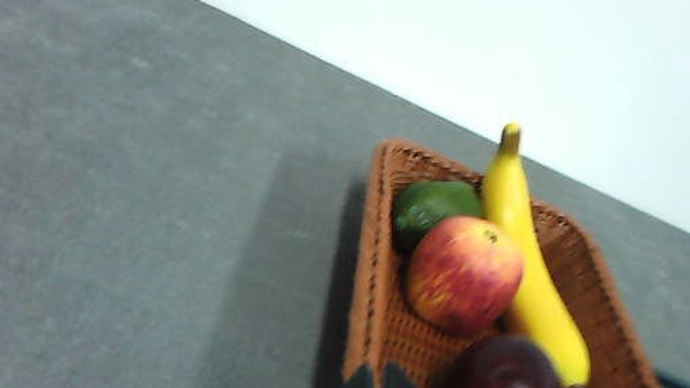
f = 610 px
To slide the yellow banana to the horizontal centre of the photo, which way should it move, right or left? Left.
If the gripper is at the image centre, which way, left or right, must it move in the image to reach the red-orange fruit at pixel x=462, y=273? Right.
